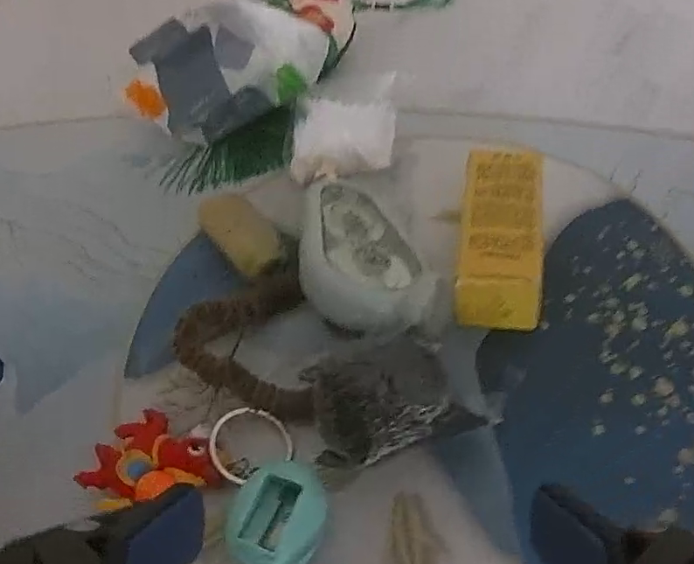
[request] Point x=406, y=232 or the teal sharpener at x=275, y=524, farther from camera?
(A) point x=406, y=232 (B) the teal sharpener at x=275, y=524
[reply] A
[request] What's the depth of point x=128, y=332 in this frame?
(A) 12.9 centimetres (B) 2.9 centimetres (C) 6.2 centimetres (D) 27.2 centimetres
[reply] D
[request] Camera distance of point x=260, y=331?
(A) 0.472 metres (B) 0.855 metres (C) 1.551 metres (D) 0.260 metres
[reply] D
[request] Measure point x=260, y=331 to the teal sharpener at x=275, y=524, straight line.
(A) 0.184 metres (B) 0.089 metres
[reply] B
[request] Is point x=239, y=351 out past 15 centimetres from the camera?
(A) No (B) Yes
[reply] B
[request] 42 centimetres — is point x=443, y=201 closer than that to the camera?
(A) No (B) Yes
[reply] B
